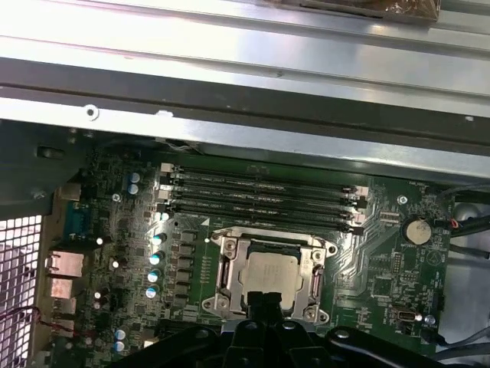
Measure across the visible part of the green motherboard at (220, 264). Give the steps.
Physical size ~ 28.3 cm
Edges: (84, 257), (444, 276)
Size in pixels = sqrt((444 - 84)**2 + (276 - 257)**2) = 361 px
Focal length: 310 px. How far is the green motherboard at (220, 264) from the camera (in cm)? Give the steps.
Depth = focal length * physical size / size in pixels = 310 * 28.3 / 361 = 24.3 cm
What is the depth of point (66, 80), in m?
0.09
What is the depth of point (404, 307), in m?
0.24
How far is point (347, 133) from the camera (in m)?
0.09
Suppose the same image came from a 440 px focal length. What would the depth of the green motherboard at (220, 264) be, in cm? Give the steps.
Depth = focal length * physical size / size in pixels = 440 * 28.3 / 361 = 34.5 cm
